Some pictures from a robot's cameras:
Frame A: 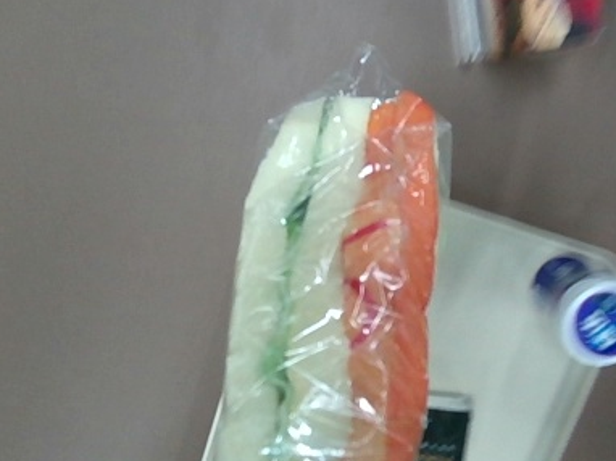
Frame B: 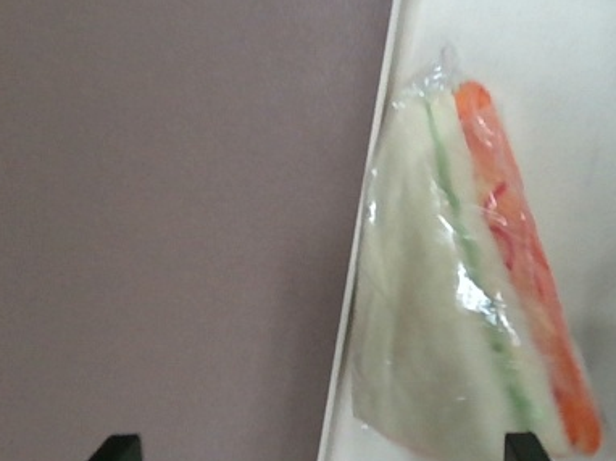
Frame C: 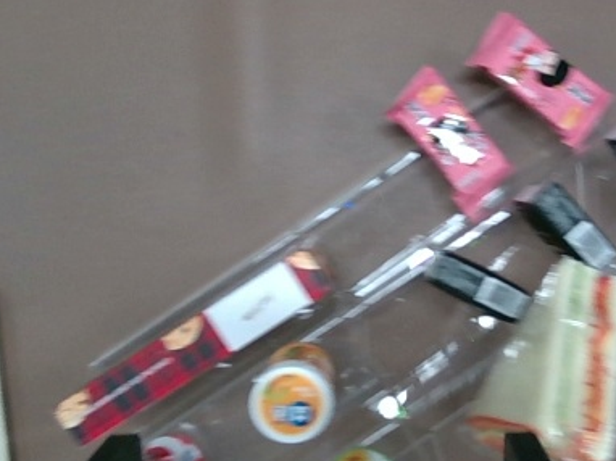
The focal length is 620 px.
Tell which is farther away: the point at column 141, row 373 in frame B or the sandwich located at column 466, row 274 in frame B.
the point at column 141, row 373 in frame B

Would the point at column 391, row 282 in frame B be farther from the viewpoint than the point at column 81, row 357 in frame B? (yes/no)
no

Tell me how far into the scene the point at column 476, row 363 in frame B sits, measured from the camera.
24cm

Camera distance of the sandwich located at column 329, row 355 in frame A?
12cm

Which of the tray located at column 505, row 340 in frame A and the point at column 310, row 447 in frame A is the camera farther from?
the tray located at column 505, row 340 in frame A

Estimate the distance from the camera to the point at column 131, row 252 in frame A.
47cm

